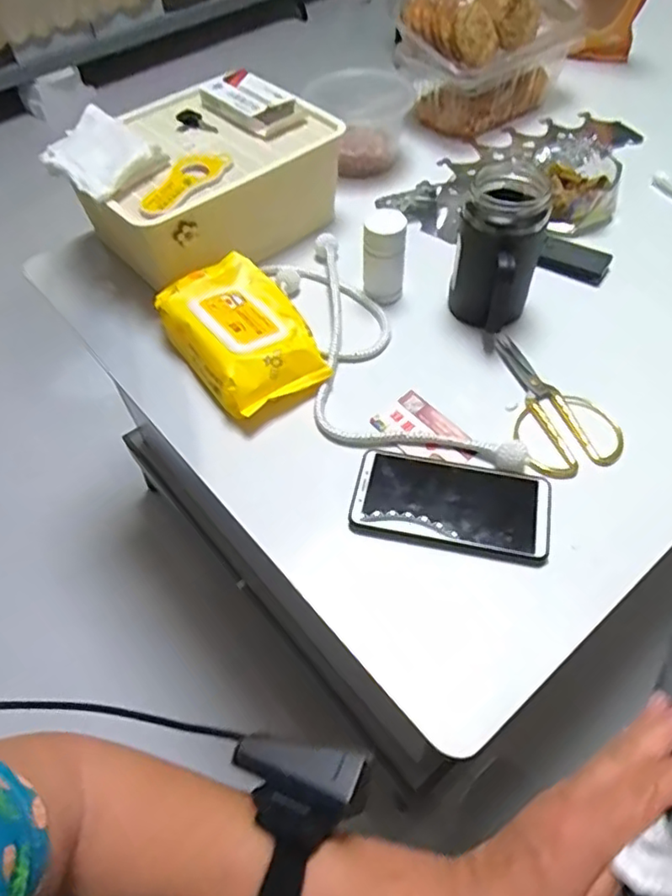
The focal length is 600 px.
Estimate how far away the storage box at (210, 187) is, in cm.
67.9
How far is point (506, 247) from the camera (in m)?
0.53
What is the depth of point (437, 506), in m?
0.49
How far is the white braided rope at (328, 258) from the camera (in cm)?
57.8
